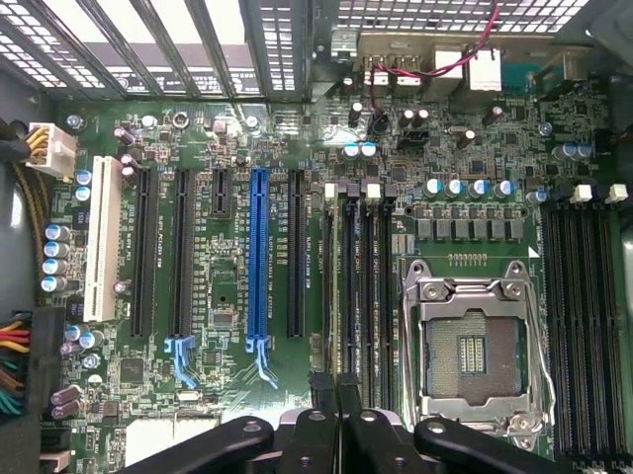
(1) How much distance separates the camera from the CPU socket at column 474, row 350? A rough figure will do.
Solution: It's about 212mm away.
(2) Which one's further back, the surface at column 31, row 415 or the surface at column 72, row 178?
Solution: I'd go with the surface at column 72, row 178.
(3) Check whether the distance from the camera to the surface at column 125, row 335 is below 100mm. Write 1 for yes and 0 for no.
Solution: 0
(4) distance from camera to the surface at column 413, row 355? A rough figure will do.
Solution: I'd say 211mm.
(5) What's the z-distance of the surface at column 453, row 25 from the camera? A rough figure will do.
Solution: Roughly 189mm.
